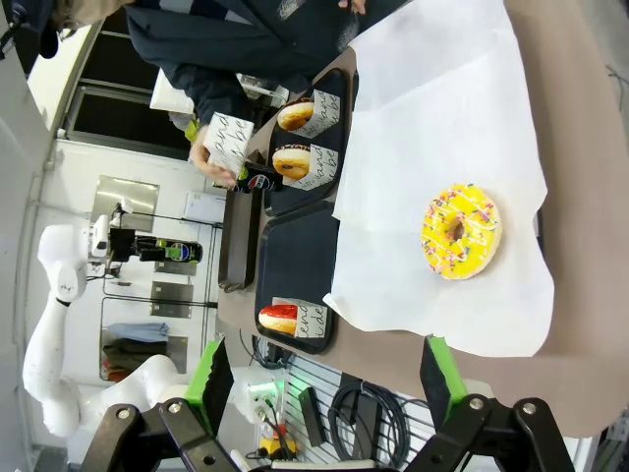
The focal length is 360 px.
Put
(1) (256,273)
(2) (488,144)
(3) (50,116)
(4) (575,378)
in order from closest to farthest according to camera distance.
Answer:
(4) (575,378) → (2) (488,144) → (1) (256,273) → (3) (50,116)

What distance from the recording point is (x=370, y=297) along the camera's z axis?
441mm

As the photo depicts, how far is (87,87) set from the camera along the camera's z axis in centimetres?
322.5

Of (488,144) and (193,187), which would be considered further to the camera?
(193,187)

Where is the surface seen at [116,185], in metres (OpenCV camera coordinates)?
(-2.045, -0.655, 3.397)

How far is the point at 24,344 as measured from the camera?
272.5cm

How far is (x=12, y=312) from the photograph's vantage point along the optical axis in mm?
2476

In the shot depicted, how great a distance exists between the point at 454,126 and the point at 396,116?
3.73 inches

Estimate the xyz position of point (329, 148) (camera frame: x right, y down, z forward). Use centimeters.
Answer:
(3.5, -16.8, 59.6)

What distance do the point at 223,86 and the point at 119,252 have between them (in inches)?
16.28

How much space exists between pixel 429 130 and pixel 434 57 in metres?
0.09

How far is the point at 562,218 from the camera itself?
0.26 meters

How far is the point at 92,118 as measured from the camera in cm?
328.6

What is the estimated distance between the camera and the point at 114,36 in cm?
331.7

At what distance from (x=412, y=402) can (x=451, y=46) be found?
53.9 cm

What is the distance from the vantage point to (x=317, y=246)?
60.1 centimetres

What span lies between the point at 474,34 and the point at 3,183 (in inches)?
124.34

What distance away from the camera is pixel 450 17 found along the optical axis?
0.33 metres

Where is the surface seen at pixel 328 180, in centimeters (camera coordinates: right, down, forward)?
(3.3, -11.3, 59.8)

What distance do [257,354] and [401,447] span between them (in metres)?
0.57

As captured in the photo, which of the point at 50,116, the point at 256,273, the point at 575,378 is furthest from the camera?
the point at 50,116

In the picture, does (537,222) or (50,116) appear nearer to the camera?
(537,222)

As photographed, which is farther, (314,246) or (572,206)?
(314,246)
